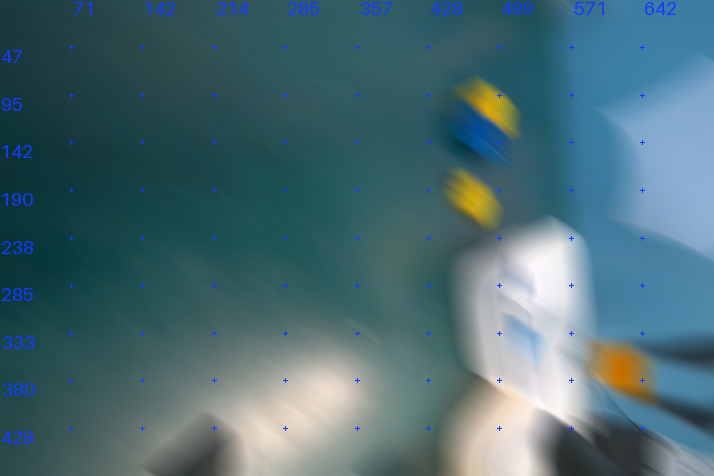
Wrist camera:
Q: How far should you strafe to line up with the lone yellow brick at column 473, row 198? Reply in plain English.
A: 4.0 in to the right to line up with the lone yellow brick at column 473, row 198.
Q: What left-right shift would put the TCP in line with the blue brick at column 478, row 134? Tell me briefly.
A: 4.2 in to the right, approximately.
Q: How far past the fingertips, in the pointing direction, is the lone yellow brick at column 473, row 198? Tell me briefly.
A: Roughly 10.8 in ahead of the tips.
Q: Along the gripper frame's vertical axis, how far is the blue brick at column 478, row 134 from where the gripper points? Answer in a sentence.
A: Go 1.7 in up.
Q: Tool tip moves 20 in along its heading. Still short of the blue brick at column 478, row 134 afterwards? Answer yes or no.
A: No
